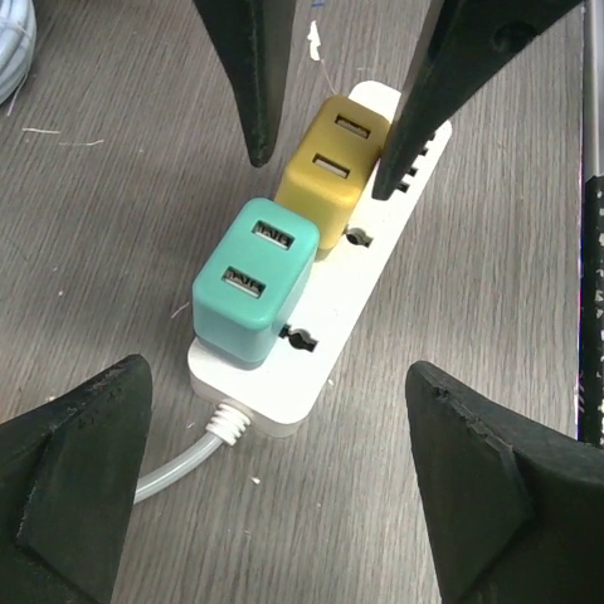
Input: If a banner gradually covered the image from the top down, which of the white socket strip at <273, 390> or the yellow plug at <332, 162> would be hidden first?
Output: the yellow plug
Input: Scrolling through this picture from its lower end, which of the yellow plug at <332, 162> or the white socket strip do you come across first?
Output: the white socket strip
